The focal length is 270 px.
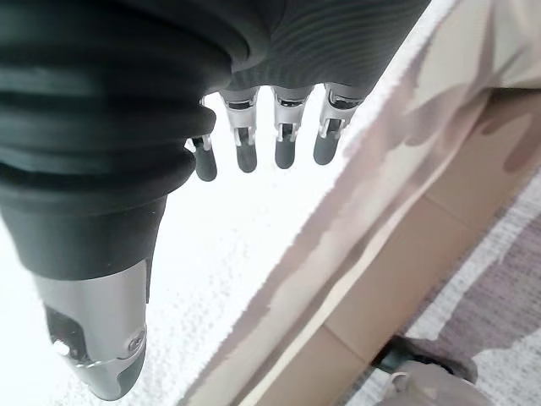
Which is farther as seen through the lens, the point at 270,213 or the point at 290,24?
the point at 270,213

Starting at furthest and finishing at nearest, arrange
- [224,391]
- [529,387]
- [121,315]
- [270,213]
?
[529,387] > [224,391] > [270,213] > [121,315]

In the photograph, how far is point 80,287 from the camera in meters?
0.061

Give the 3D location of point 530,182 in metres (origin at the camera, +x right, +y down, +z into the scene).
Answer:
(0.589, -0.069, 0.567)

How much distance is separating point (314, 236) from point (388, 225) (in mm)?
158

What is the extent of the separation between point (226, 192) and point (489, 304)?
21.93 inches

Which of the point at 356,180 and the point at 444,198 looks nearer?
the point at 356,180

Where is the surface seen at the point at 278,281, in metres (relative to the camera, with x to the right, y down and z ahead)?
(0.023, 0.072, 0.286)

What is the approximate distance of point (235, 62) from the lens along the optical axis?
7.0 centimetres

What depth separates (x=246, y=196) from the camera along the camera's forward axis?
0.862 ft

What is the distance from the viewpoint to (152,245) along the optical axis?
73 millimetres

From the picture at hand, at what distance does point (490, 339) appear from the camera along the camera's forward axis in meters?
0.486

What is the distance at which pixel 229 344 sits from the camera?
0.293m

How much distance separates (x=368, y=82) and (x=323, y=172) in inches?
5.60

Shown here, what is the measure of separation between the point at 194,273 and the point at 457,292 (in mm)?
527

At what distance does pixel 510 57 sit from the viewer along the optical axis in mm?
320

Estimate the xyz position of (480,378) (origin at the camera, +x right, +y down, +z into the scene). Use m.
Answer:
(0.401, 0.294, 0.471)

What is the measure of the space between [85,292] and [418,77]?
1.021 ft

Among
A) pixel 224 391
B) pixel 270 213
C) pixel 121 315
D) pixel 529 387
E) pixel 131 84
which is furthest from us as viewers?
pixel 529 387

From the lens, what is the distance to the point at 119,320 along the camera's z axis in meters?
0.071

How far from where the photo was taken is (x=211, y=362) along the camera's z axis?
291mm

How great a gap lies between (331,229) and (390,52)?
21.8cm

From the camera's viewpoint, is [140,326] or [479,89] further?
[479,89]
